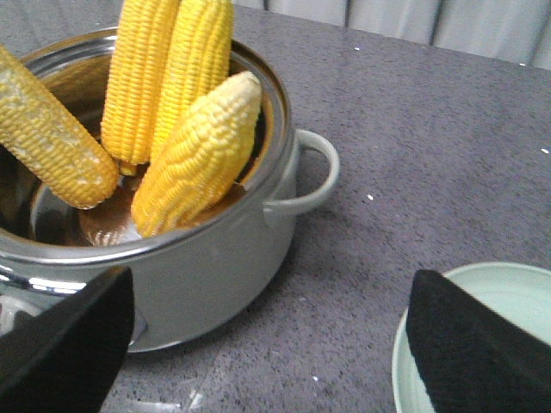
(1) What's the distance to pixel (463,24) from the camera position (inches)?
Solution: 22.7 inches
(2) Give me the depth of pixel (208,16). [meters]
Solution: 0.309 meters
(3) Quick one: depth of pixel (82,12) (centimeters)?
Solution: 67.1 centimeters
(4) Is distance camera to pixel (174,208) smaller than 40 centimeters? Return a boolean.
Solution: True
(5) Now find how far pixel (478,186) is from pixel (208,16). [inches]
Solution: 11.9 inches
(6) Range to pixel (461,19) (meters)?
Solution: 0.574 meters
